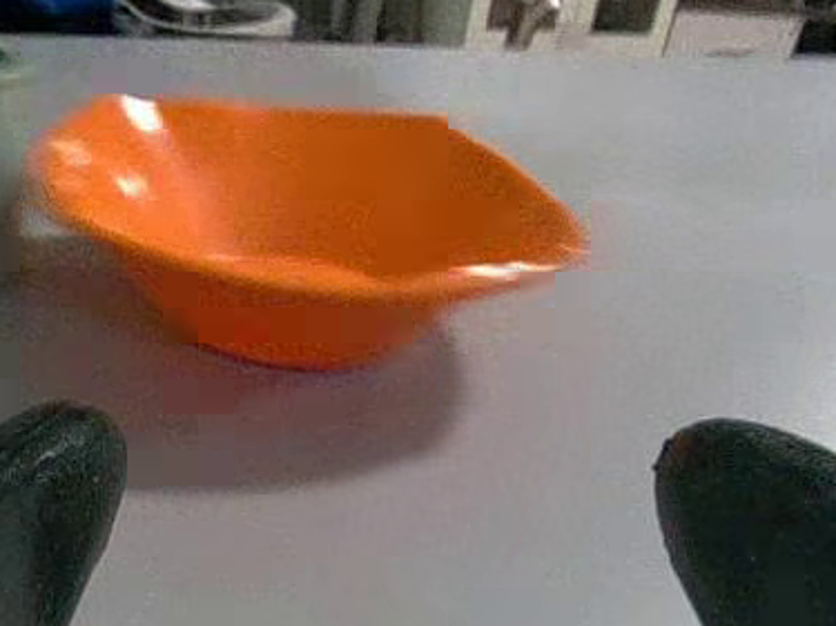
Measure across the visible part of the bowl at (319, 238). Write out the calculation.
Physical size ≈ 16.6 cm
Edges: (63, 221), (584, 256)
Size in the image = sqrt((584 - 63)^2 + (256 - 221)^2) = 522 px
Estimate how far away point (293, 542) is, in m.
0.245
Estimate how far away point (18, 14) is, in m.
0.796
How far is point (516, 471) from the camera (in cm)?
28.9
